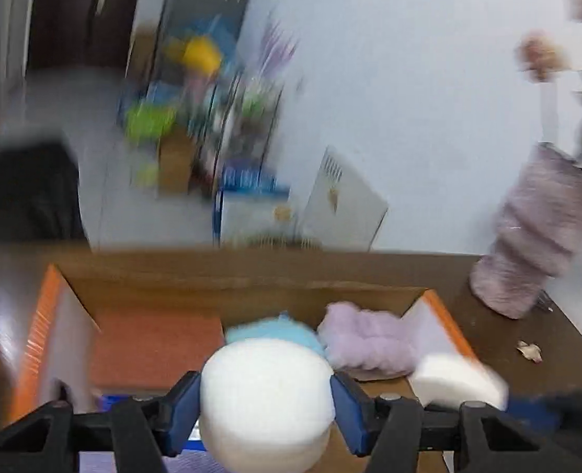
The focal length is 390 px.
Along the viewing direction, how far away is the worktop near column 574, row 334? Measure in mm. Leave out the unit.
534

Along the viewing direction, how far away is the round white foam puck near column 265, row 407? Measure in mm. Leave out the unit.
122

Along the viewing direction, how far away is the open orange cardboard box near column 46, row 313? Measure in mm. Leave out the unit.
210

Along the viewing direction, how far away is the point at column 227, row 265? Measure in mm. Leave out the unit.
405

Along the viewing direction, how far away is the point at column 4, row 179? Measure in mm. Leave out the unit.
748

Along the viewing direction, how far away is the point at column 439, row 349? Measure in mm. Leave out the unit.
325

